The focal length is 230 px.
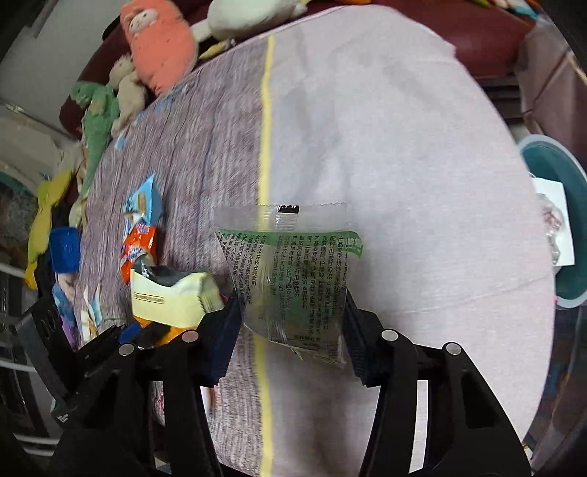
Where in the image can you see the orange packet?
(137, 250)

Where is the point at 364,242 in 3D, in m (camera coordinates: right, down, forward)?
(0.054, 0.004, 0.160)

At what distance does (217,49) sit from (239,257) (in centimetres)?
67.3

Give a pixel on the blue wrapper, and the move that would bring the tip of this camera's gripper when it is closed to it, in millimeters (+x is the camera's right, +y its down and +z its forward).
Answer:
[143, 200], offset (-177, -81, 99)

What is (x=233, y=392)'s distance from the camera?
170mm

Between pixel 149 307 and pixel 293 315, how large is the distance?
0.416 ft

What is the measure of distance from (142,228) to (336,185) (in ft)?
0.75

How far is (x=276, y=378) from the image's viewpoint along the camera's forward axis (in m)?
0.16

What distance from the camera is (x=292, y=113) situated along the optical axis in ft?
0.73

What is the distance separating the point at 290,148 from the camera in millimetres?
211

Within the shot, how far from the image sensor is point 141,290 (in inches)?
6.03

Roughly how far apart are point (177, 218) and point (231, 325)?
0.21 m

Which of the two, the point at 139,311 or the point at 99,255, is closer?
the point at 139,311

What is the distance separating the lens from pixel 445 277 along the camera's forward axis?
0.13 m

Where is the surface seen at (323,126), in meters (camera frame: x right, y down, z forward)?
(0.032, -0.108, 0.200)

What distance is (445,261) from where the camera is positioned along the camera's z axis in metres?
0.13

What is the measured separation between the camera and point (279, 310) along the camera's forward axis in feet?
0.33

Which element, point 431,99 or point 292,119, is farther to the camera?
point 292,119

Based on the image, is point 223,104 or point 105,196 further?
point 105,196

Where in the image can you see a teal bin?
(553, 219)
